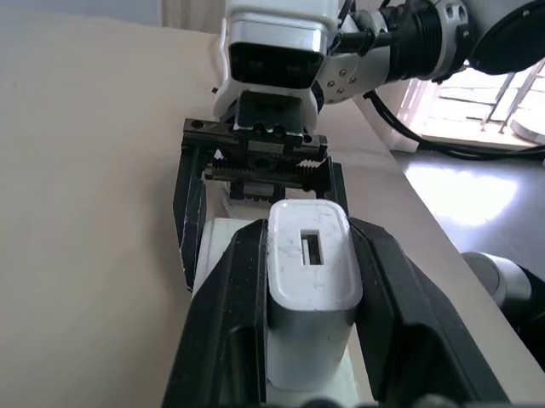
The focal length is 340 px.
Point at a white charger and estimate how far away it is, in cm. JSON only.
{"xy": [308, 293], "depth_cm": 7.7}
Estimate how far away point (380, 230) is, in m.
0.089
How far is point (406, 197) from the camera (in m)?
0.275
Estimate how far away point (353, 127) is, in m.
0.363
